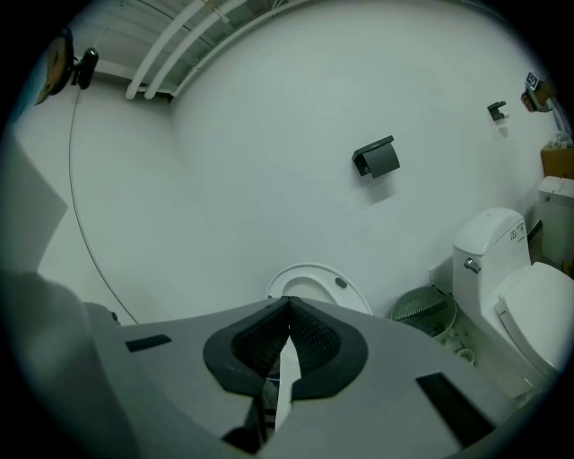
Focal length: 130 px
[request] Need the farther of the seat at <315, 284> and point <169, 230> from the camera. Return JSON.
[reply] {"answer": "point <169, 230>"}
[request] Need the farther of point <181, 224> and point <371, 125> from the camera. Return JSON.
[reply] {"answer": "point <181, 224>"}
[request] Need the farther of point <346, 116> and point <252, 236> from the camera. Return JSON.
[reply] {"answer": "point <252, 236>"}
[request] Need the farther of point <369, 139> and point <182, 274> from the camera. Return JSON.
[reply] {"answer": "point <182, 274>"}
